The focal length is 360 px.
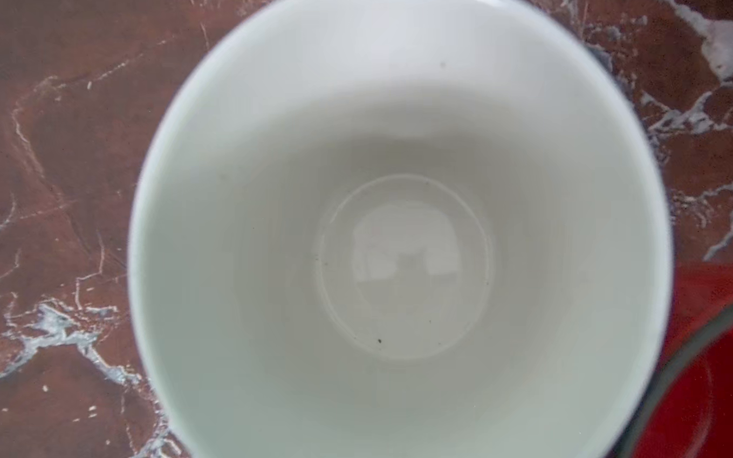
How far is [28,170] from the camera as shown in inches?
6.66

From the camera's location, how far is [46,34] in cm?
17.3

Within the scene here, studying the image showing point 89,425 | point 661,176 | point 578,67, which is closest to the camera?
point 578,67

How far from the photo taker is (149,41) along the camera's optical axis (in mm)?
166

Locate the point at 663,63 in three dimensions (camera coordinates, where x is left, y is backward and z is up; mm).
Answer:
(-116, -137, 60)

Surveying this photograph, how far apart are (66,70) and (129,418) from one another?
0.456ft

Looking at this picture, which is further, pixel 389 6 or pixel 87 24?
pixel 87 24

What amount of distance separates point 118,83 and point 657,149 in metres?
0.220

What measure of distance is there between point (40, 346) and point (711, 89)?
28.9 cm

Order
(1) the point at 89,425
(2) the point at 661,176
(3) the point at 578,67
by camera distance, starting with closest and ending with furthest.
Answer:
(3) the point at 578,67
(2) the point at 661,176
(1) the point at 89,425

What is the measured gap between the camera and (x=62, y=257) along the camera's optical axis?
16.4 centimetres

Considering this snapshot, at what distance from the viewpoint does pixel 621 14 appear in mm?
141

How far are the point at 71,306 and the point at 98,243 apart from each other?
0.027 metres

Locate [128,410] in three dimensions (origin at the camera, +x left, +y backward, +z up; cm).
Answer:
(9.8, -15.5, -7.1)

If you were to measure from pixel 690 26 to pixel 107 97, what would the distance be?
0.236 m

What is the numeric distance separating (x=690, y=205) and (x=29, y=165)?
27.0cm

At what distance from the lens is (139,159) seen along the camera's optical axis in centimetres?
16.3

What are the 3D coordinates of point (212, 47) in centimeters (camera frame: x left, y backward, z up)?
(6.2, -16.2, 6.9)

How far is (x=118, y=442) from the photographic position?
15.5 centimetres

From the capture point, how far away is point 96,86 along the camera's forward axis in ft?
0.551

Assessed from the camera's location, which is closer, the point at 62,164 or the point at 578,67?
the point at 578,67

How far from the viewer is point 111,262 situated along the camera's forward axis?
16.1 centimetres
